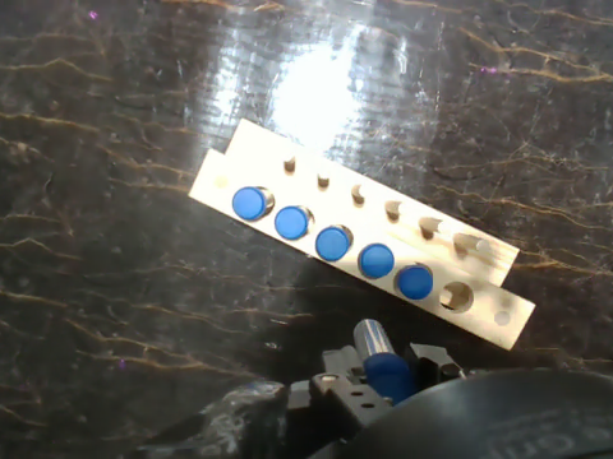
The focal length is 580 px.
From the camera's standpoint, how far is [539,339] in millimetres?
471

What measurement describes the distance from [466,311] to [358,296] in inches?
4.22

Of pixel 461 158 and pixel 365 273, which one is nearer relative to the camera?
pixel 365 273

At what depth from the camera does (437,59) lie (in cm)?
45.2

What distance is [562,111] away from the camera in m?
0.454

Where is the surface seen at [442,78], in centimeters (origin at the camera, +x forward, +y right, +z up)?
(45.3, 10.5, 11.7)

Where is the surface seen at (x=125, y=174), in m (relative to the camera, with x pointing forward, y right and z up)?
(0.463, -0.146, 0.045)

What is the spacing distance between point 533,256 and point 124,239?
0.327 metres

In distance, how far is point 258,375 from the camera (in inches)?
18.81

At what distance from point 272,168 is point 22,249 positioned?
0.218 meters

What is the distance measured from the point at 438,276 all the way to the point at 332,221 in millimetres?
77

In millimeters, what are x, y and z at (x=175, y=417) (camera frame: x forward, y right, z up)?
(482, -110, -158)

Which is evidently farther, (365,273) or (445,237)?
(445,237)

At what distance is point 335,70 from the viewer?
0.454 metres

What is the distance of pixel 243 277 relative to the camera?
18.49 inches

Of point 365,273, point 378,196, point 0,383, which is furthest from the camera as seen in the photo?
point 0,383

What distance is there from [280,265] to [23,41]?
27.1 cm

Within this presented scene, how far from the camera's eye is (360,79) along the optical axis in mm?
454

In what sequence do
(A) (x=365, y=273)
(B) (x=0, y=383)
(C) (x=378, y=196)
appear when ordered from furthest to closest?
(B) (x=0, y=383) > (C) (x=378, y=196) > (A) (x=365, y=273)

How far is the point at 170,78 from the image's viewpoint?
45.5 centimetres

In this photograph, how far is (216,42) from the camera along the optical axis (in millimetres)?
452

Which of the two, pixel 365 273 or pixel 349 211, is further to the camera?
pixel 349 211

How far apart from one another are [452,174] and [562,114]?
3.67 inches
